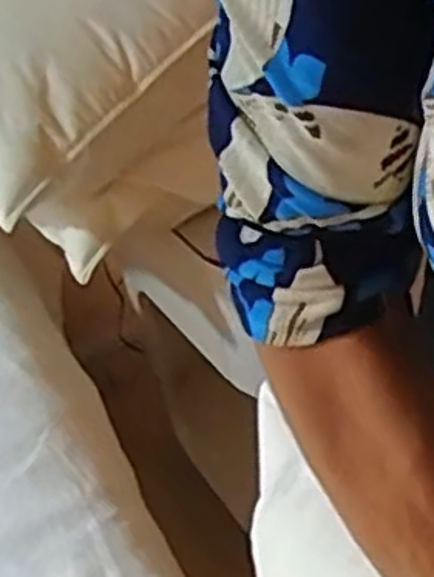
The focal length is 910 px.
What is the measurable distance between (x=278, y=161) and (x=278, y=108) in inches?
0.76

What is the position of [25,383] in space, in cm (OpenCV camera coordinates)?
(-17.4, 8.6, 83.2)

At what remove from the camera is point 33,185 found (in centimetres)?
76.7

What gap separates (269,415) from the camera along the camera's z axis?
564 mm

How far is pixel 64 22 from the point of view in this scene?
2.757 ft

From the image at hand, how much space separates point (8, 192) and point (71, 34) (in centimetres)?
17.1

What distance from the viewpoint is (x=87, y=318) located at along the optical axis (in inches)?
57.53

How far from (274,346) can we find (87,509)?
0.401 metres

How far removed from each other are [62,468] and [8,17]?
0.430 meters

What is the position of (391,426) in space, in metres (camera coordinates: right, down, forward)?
(0.064, 0.051, 0.337)

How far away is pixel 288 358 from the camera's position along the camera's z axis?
0.347 metres

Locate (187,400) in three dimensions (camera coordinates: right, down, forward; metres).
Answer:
(-0.045, 0.172, 1.410)

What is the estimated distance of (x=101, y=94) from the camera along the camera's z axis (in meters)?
0.801

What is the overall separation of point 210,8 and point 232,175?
23.14 inches

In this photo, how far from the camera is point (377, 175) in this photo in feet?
0.999

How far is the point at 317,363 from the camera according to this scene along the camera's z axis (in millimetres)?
342

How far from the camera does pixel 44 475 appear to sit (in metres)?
0.733

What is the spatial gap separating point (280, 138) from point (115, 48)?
55.3cm
